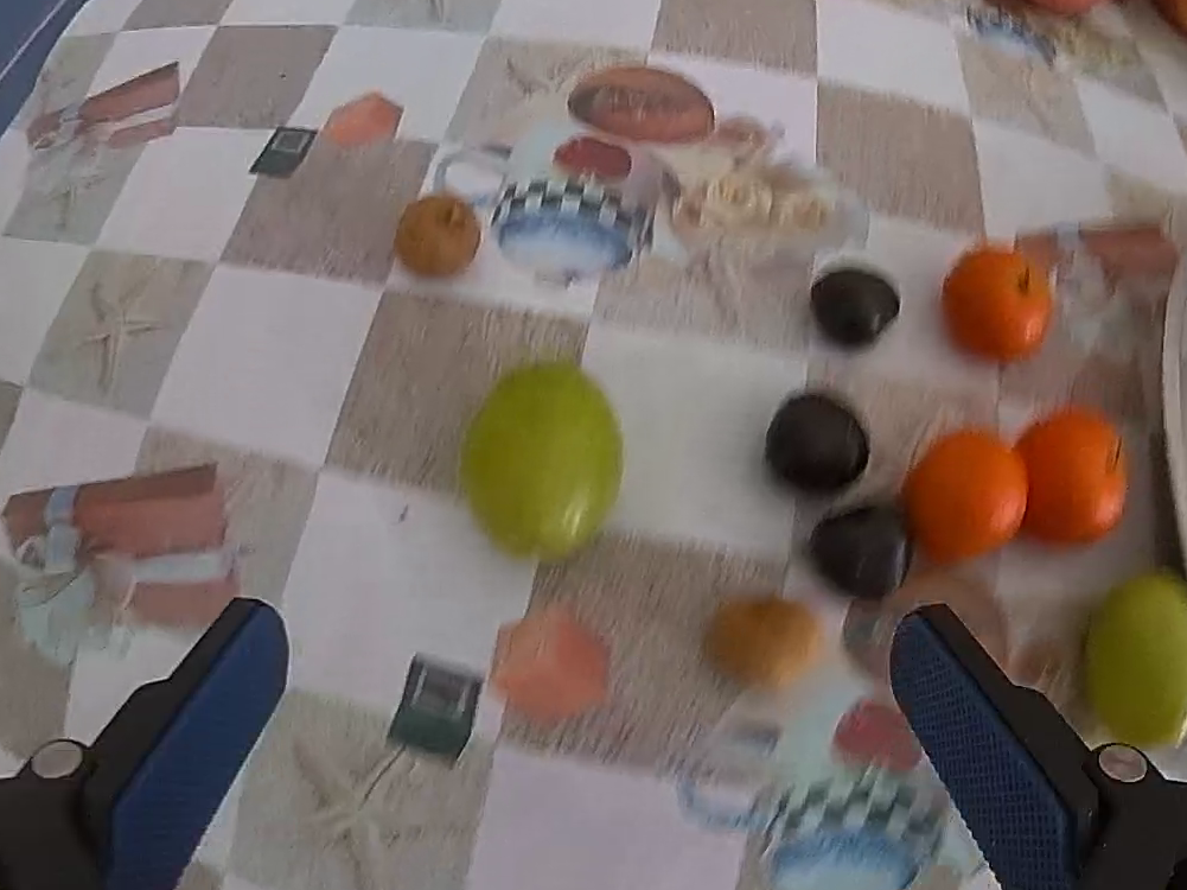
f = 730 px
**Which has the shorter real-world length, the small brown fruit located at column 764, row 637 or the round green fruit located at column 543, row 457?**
small brown fruit

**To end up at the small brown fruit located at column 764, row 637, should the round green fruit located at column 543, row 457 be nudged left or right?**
right

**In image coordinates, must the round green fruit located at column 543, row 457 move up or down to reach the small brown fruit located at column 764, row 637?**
down

